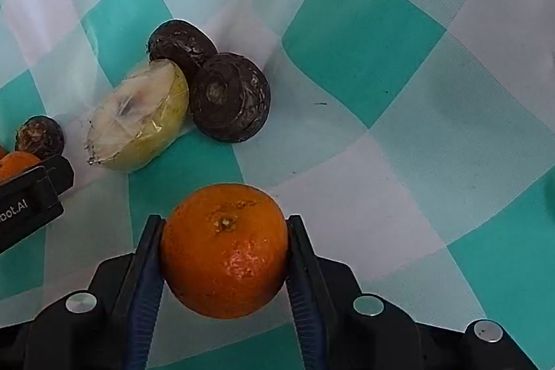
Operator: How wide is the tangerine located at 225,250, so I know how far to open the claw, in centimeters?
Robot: 3.4 cm.
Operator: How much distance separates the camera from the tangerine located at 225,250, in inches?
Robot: 3.8 in.
